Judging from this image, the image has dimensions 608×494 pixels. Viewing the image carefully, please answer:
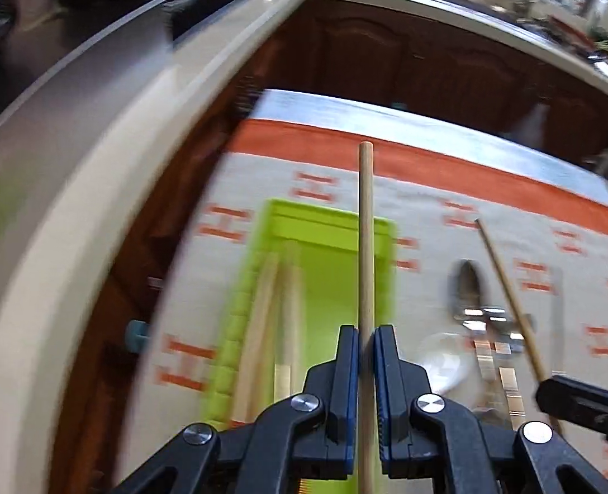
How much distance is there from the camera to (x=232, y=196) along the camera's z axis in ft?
1.209

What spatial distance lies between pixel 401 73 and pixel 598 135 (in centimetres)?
72.2

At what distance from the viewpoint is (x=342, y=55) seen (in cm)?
84.5

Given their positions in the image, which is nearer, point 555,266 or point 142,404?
point 142,404

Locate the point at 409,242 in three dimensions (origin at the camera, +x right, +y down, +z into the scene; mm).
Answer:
(110, -5, 348)

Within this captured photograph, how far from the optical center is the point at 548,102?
782 mm

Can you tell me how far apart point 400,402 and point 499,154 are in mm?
519

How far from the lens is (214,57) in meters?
0.372

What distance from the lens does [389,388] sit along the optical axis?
0.082 m

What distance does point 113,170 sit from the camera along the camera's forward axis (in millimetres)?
248

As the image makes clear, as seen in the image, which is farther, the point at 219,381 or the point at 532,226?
the point at 532,226

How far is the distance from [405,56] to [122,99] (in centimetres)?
78.6

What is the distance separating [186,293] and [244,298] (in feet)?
0.227

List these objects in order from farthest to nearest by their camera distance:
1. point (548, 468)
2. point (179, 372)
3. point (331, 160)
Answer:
point (331, 160), point (179, 372), point (548, 468)

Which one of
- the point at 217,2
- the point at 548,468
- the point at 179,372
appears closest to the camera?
the point at 548,468

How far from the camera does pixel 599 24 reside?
32.49 inches

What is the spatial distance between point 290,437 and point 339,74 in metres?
0.989

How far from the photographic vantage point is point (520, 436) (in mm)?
58

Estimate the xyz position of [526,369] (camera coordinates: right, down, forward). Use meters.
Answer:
(0.211, 0.121, 0.266)

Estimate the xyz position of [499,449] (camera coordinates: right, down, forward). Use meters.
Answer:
(0.043, 0.047, 0.059)

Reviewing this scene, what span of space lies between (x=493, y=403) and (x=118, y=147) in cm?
40.2

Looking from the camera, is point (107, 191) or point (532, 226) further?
point (532, 226)

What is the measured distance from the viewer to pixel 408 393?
0.081 meters
